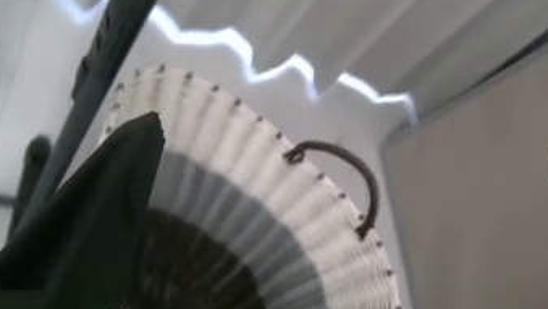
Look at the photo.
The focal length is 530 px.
<question>Report the depth value at pixel column 413, row 86. Round it.</question>
<answer>about 148 cm</answer>
<question>Report the depth value at pixel column 387, row 178. Round it.</question>
<answer>about 147 cm</answer>
<question>Report the depth value at pixel column 248, row 272. Round it.</question>
<answer>about 90 cm</answer>
<question>Report the depth value at pixel column 413, row 167. Round it.</question>
<answer>about 140 cm</answer>
<question>Report the depth value at pixel column 299, row 59. Round it.</question>
<answer>about 139 cm</answer>
<question>Report the depth value at pixel column 34, row 8. Round it.</question>
<answer>about 113 cm</answer>
